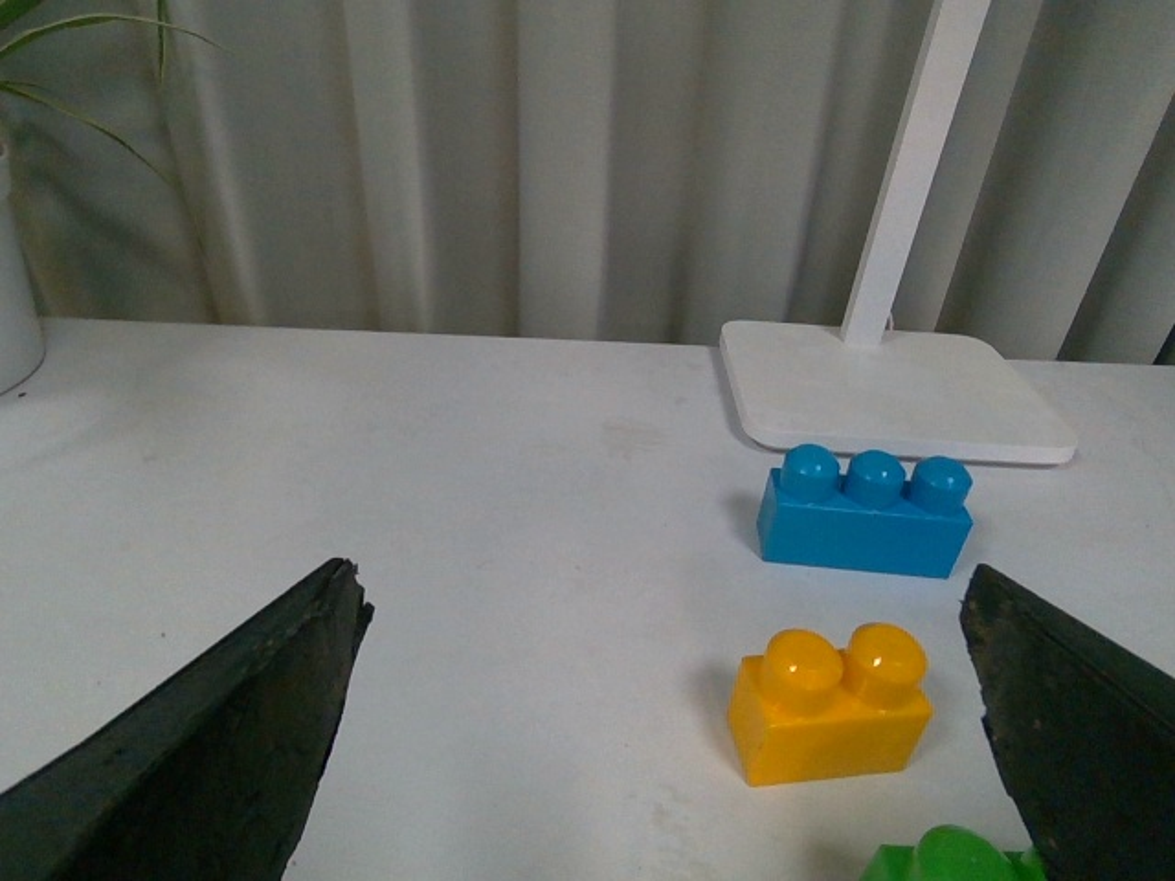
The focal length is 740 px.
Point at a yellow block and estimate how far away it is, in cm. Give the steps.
Pixel: (830, 705)
Edge pixels: (727, 713), (924, 692)
Apparent span = √((924 − 727)² + (713 − 692)²) = 198 px
Physical span ≈ 7.2 cm
Distance = focal length × physical span ÷ apparent span = 740 × 7.2 ÷ 198 = 26.9 cm
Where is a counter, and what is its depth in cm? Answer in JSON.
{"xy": [461, 516], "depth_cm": 40.0}
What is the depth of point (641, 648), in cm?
32.5
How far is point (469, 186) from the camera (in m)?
0.60
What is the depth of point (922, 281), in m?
0.60
